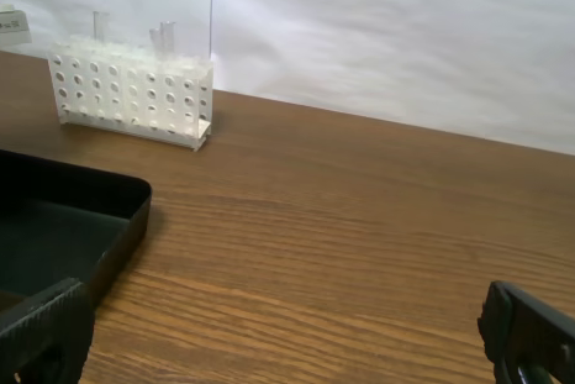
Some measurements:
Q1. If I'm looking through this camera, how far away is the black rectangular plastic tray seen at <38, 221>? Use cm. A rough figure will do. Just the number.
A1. 35

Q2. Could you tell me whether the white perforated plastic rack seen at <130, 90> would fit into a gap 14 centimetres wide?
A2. yep

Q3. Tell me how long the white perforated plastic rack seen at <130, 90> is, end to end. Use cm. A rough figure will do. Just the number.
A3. 19

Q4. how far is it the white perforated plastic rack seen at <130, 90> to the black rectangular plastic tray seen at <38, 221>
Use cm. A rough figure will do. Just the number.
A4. 18

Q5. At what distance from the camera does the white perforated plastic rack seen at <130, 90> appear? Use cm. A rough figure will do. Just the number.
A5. 46

